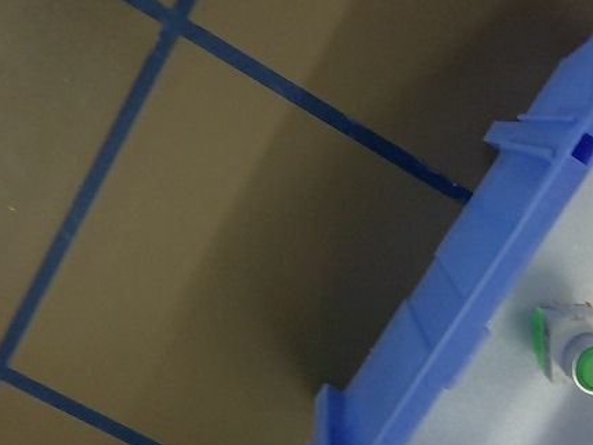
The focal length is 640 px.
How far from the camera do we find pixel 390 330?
1.224ft

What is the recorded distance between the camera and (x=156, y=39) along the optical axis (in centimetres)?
37.3

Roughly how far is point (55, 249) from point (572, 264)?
306mm

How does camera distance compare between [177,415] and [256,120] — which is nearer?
[256,120]

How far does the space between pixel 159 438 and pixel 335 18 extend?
11.08 inches

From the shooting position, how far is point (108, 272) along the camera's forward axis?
39.9cm

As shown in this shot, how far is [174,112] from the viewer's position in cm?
38.0

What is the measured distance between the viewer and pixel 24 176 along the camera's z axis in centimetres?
39.2

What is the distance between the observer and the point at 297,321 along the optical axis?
1.302ft

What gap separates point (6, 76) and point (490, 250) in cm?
29.1

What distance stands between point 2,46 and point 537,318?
341 mm

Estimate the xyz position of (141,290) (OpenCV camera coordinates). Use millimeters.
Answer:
(-94, 42, 400)

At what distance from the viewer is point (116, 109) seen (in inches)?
15.02

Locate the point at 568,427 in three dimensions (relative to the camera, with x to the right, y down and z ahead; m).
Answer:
(0.165, 0.125, 0.371)

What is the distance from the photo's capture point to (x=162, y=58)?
1.230 feet

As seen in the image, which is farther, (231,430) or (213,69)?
(231,430)

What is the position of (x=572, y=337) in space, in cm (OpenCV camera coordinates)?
(14.7, 6.2, 32.8)

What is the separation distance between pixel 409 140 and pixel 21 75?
8.85 inches

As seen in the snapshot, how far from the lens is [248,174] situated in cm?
38.3

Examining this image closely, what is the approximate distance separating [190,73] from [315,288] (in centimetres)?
14.6
